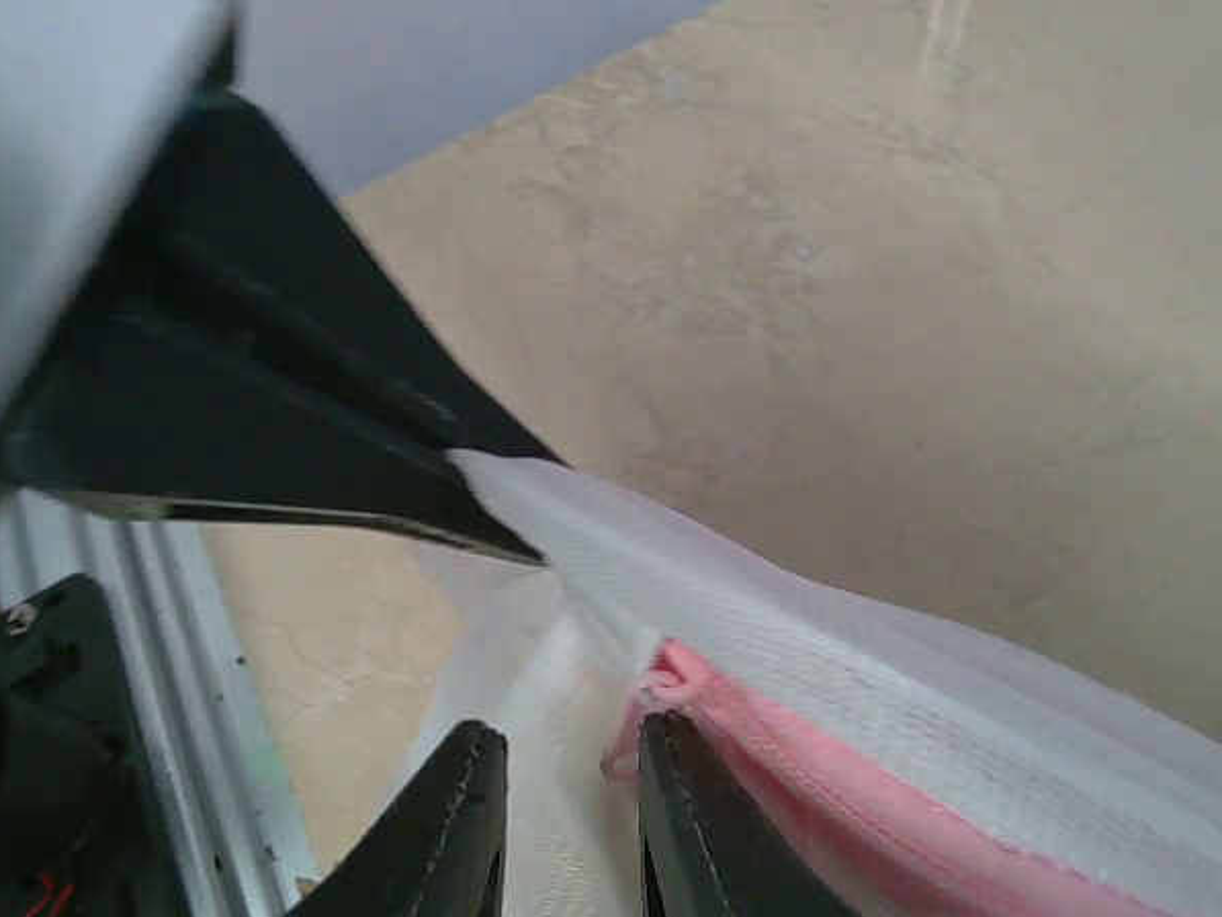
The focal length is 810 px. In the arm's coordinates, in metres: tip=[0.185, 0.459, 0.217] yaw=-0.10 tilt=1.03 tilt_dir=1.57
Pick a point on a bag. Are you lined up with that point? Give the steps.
Bag: at (864, 731)
Spot straight below the gripper: (676, 913)
Error right in the image: about 0.033 m
Error up in the image: about 0.001 m
Image right, in the arm's axes = (cos(yaw), sin(yaw)) = (cos(-0.10), sin(-0.10)) = (0.995, -0.100)
Image up, in the arm's axes = (-sin(yaw), cos(yaw)) = (0.100, 0.995)
Move = error right * image right + error up * image up = 0.033 * (0.995, -0.100) + 0.001 * (0.100, 0.995) = (0.033, -0.002) m
Target = tip + move = (0.185, 0.459) + (0.033, -0.002) = (0.218, 0.457) m
Length of the move = sqrt(0.033^2 + (-0.002)^2) = 0.033 m
Lined up (within 0.02 m)? 0.033 >= 0.02, so no
